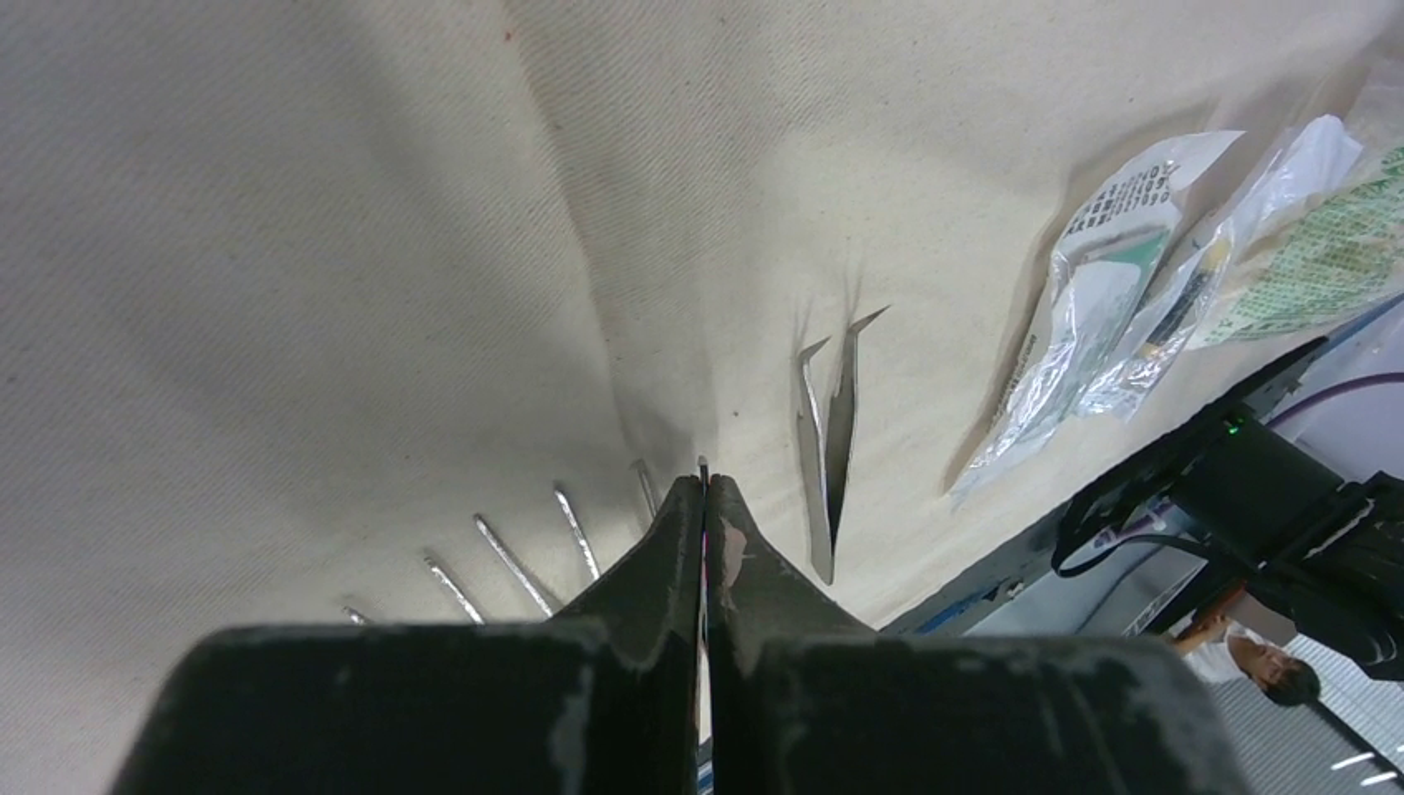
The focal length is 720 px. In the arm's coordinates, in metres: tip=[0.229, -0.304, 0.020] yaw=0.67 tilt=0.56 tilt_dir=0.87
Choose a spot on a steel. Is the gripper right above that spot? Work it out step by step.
Steel: pixel (581, 542)
Spot straight below the gripper: (690, 471)
Offset right in the image ~ -0.026 m
Offset up in the image ~ -0.007 m
Image right, in the arm's axes = (cos(yaw), sin(yaw)) = (cos(0.67), sin(0.67)) = (0.784, 0.621)
Image up, in the arm's axes = (-sin(yaw), cos(yaw)) = (-0.621, 0.784)
Move = offset right * image right + offset up * image up = -0.026 * (0.784, 0.621) + (-0.007) * (-0.621, 0.784) = (-0.016, -0.022) m
Goal = tip + move = (0.229, -0.304) + (-0.016, -0.022) = (0.213, -0.326) m
Length of the move = sqrt((-0.016)**2 + (-0.022)**2) = 0.027 m
Lined up (within 0.02 m)? 0.027 >= 0.02, so no
